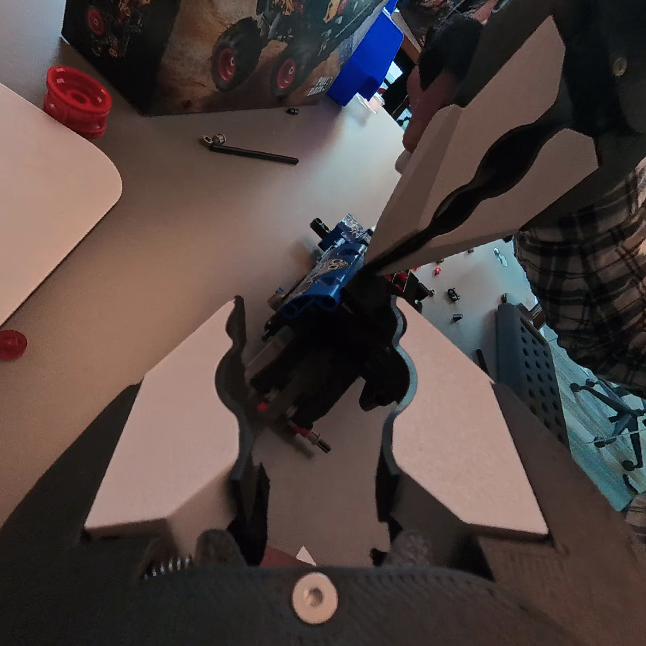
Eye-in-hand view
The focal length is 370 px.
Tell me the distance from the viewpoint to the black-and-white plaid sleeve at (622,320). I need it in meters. 0.35m
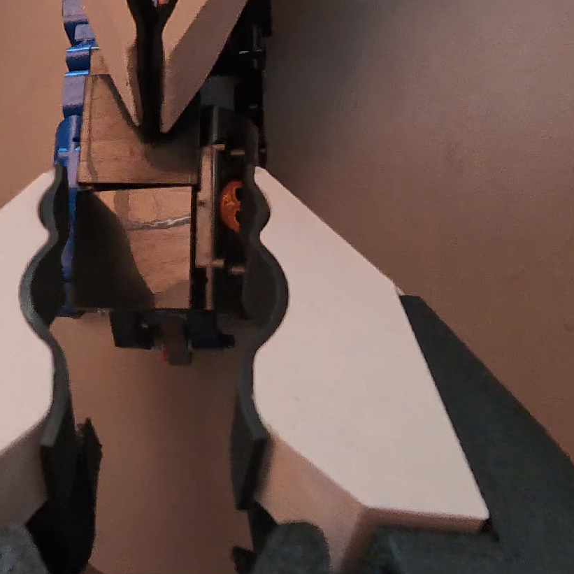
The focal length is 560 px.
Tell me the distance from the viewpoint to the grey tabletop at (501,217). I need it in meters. 0.23m
